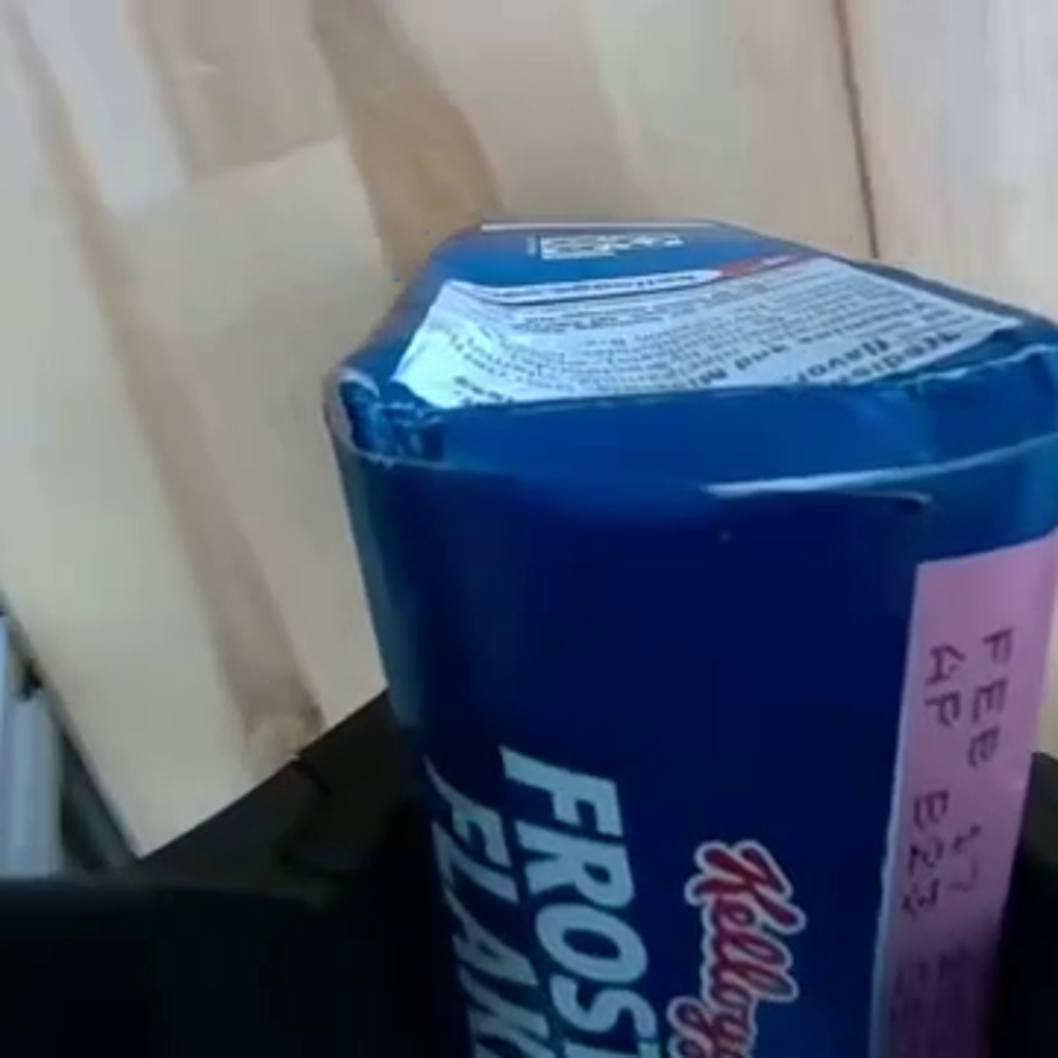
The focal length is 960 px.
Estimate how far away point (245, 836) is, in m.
0.06
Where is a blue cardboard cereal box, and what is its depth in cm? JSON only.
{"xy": [706, 633], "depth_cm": 5.2}
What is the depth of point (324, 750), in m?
0.07
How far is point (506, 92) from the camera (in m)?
0.16
